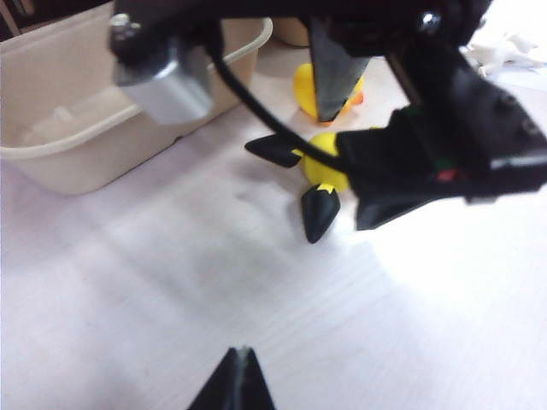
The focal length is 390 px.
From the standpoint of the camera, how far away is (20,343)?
16.1 centimetres

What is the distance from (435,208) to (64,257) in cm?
18.9

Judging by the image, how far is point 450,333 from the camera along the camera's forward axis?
164 millimetres

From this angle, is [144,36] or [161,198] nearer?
[144,36]

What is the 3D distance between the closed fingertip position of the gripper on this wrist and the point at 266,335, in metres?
0.07

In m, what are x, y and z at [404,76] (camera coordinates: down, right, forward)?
(-0.038, 0.037, 0.115)

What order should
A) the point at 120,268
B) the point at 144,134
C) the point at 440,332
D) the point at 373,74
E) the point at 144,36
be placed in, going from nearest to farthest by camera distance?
the point at 144,36, the point at 440,332, the point at 120,268, the point at 144,134, the point at 373,74

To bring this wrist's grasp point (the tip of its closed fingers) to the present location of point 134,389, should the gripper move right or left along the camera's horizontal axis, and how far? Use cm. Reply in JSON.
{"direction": "left", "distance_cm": 4.7}

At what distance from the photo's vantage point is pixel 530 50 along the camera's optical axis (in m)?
0.31

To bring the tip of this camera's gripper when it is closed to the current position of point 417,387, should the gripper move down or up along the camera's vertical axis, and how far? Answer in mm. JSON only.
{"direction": "down", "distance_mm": 32}

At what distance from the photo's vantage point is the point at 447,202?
8.25 inches

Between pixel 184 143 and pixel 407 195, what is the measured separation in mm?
162

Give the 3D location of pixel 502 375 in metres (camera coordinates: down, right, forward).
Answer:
(0.067, 0.087, 0.153)

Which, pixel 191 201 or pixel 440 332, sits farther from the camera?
pixel 191 201

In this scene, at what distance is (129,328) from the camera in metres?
0.17

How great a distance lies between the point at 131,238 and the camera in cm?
19.5

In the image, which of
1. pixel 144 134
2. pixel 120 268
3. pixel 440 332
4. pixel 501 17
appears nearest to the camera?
pixel 440 332

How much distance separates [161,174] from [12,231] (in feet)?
0.26

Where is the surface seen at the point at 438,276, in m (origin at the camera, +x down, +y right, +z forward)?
(0.033, 0.074, 0.181)

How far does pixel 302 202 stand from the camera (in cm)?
20.1

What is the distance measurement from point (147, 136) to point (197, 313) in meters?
0.10

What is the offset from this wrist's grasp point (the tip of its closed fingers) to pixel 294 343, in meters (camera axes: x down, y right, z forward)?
(0.019, 0.015, 0.067)

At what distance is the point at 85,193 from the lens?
21.2 centimetres

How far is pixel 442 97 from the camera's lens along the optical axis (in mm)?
102

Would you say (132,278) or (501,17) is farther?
(501,17)

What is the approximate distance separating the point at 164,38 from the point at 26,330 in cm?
13.5

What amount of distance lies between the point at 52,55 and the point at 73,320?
0.543 feet
